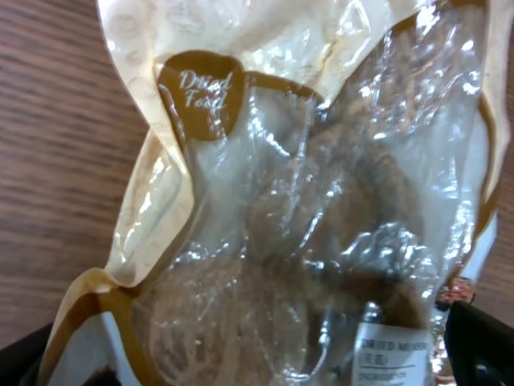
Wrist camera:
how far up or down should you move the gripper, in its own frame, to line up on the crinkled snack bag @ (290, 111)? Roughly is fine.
You'd move 2 in up.
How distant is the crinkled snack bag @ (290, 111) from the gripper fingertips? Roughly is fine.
Looks like 2 in.
